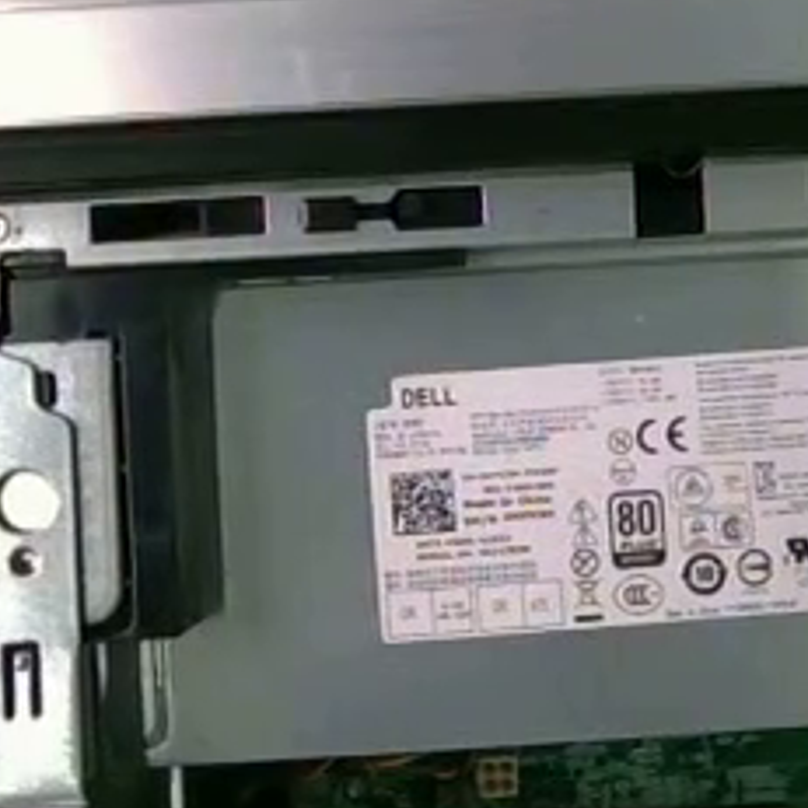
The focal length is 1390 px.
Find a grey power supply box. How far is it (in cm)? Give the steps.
Position in the image: (676, 533)
Opposite edges: (526, 261), (557, 736)
Span in the image = √((557 − 526)² + (736 − 261)²) = 476 px
True span ≈ 7.6 cm
Depth = focal length × true span / span in the image = 1390 × 7.6 / 476 = 22.2 cm
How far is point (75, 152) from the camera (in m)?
0.211
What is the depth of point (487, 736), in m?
0.221
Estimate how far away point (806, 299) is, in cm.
22.4
